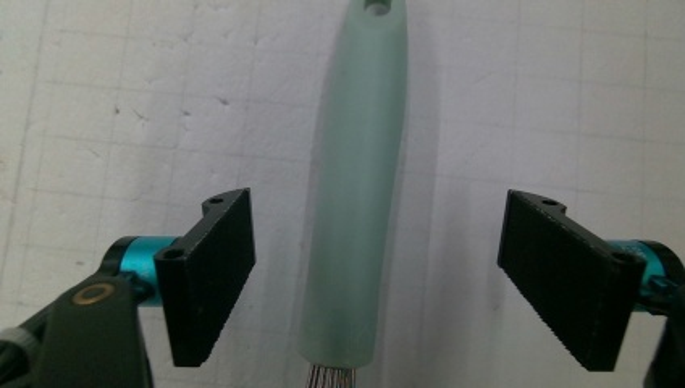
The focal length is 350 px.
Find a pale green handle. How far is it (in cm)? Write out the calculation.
Pixel: (362, 118)
Edge pixels: (318, 179), (392, 186)
Apparent size = √((392 − 318)² + (186 − 179)²) = 74 px
Actual size ≈ 2.2 cm
Depth = focal length × actual size / apparent size = 350 × 2.2 / 74 = 10.4 cm
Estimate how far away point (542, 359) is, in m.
0.119
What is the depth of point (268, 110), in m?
0.126
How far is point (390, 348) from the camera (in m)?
0.119
